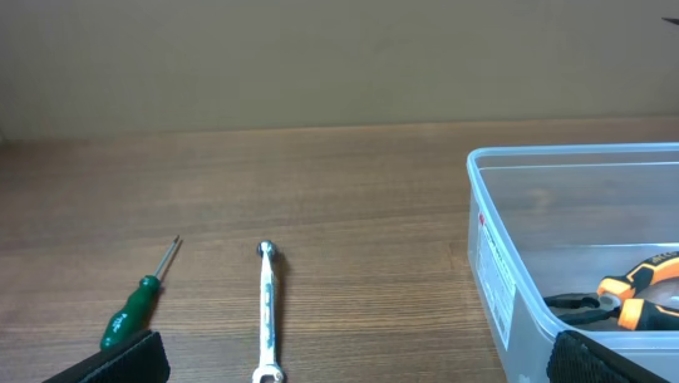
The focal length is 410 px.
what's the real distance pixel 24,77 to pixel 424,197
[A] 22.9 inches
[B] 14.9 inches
[A]

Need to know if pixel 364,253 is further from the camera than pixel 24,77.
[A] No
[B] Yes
[A]

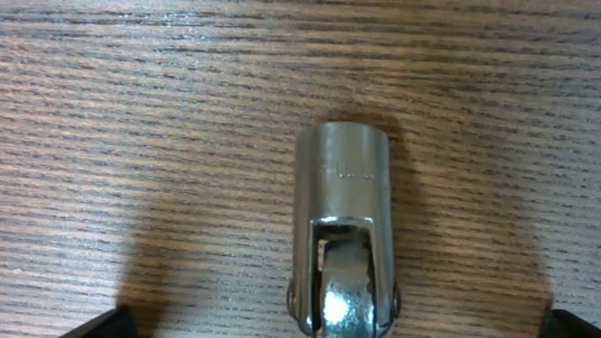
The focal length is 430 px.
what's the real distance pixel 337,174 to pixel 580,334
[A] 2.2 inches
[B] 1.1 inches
[A]

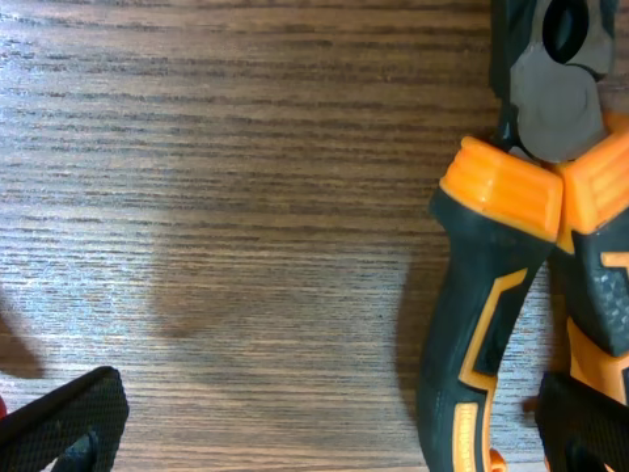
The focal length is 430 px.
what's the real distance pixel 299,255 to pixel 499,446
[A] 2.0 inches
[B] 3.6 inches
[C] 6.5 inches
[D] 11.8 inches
[B]

